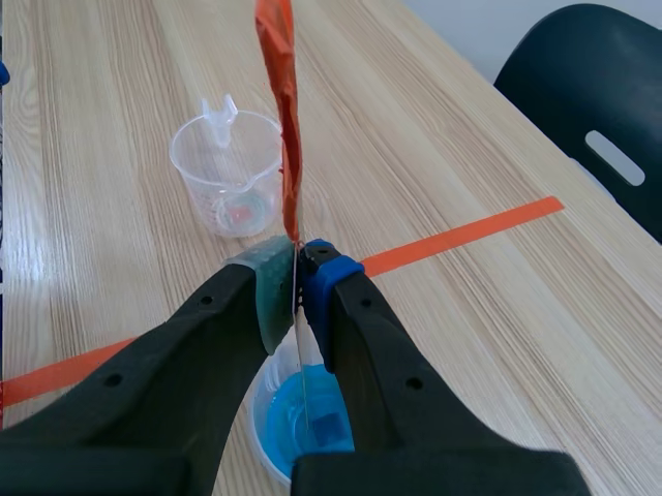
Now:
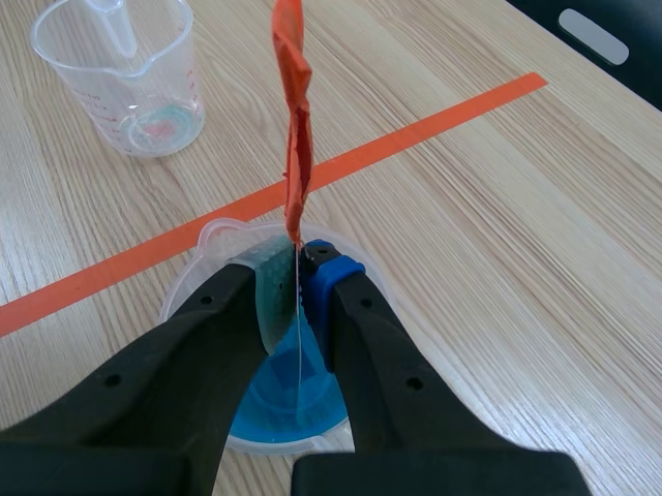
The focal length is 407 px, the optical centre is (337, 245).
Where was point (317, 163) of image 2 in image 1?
[363, 258]
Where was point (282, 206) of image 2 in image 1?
hidden
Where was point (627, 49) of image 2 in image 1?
[643, 173]
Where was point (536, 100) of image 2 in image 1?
[552, 222]
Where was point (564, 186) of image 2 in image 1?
[566, 303]
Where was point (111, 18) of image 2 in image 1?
[219, 128]
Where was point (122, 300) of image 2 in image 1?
hidden
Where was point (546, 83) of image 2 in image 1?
[563, 207]
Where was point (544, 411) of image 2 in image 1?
out of view
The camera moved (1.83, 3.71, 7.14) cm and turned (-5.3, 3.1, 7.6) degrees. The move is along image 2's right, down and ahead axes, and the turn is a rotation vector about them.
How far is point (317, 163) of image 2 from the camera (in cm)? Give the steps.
In image 1: (363, 258)
Lens distortion: small
With the camera's turn undone = (363, 258) rotated by (5.3, -3.1, -7.6) degrees = (340, 218)
Shift in y = 218 − 163 = 55 px
Pixels from centre = 218 − 245 = -27 px
Depth = (focal length × move down − pixels from centre × move ahead) ÷ shift = (407 × 3.71 − (-27) × 7.14) ÷ 55 = (1509.97 − (-192.78)) ÷ 55 = 1702.75 ÷ 55 = 31.0 cm
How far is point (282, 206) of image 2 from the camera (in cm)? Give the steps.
In image 1: hidden, so can't triangulate
Depth ≈ 29.0 cm
